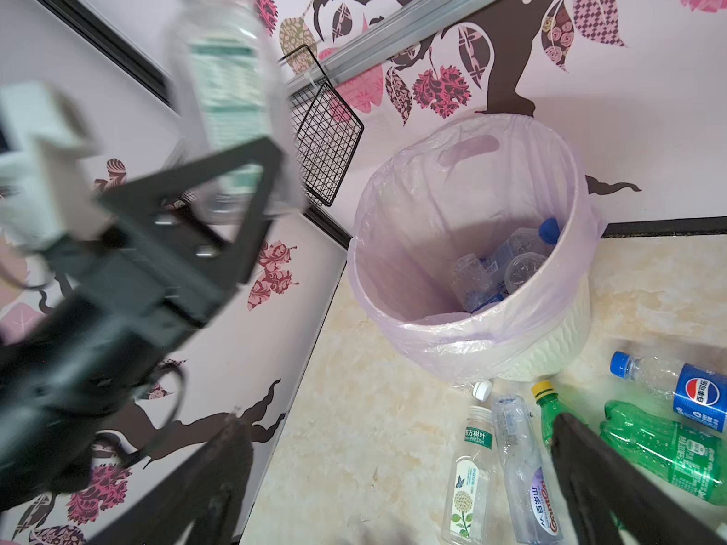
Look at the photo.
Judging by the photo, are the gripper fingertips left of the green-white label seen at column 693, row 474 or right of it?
Left
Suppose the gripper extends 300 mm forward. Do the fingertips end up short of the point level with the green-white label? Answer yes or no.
No
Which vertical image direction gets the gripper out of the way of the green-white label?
Up
